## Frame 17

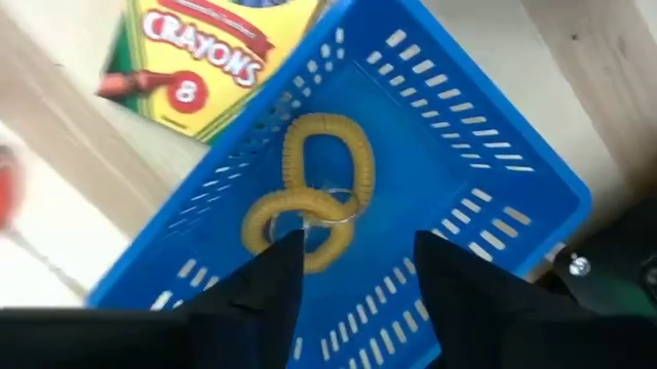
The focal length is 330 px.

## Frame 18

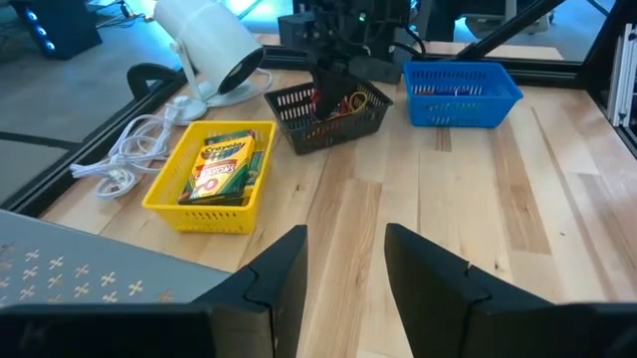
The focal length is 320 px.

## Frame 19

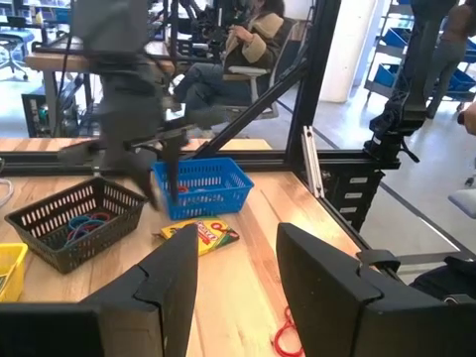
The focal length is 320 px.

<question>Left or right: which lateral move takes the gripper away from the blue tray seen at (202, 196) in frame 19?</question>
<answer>Right.</answer>
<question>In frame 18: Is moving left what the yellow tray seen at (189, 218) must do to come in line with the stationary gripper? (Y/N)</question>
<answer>N.</answer>
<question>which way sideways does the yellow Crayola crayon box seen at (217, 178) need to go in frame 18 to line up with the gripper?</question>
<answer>Right.</answer>
